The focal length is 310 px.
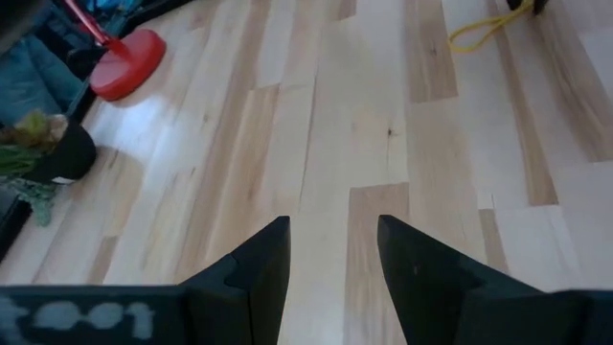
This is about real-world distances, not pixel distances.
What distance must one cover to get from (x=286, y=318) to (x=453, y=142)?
0.588 feet

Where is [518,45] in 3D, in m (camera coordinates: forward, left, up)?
(0.252, -0.173, 0.107)

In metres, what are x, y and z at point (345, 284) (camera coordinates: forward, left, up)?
(0.216, -0.026, -0.075)

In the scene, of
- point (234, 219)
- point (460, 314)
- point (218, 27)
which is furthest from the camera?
point (218, 27)

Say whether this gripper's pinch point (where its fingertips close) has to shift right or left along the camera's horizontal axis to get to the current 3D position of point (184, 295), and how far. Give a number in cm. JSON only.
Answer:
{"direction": "left", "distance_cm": 2.4}

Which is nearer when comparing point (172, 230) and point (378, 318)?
point (378, 318)

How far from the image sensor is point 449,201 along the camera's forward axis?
21.4 cm

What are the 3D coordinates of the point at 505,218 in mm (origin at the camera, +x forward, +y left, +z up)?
(195, -124, -26)

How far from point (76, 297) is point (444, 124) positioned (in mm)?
255

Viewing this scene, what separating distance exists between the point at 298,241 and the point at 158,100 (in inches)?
13.65

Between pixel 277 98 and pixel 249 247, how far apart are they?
0.289 meters

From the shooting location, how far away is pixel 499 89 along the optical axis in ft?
0.786

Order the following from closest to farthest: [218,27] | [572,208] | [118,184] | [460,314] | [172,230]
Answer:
[460,314]
[572,208]
[172,230]
[118,184]
[218,27]

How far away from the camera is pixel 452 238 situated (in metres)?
0.202

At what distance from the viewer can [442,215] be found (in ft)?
0.693

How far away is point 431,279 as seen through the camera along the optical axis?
70mm

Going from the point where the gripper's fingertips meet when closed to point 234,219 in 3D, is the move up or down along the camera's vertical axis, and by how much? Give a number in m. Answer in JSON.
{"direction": "down", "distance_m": 0.021}

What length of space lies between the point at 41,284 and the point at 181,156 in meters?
0.221

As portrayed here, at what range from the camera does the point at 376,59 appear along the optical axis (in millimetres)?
312

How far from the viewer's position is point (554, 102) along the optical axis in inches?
8.56

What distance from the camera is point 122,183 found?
39.4 cm

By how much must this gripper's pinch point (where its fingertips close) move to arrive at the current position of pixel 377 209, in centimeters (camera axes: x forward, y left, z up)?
(12.4, -4.2, -0.6)

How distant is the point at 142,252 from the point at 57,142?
216 mm

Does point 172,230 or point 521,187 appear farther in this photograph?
point 172,230

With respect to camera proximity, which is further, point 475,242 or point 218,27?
point 218,27

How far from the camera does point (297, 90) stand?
339 millimetres

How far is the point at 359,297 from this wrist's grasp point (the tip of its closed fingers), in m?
0.118
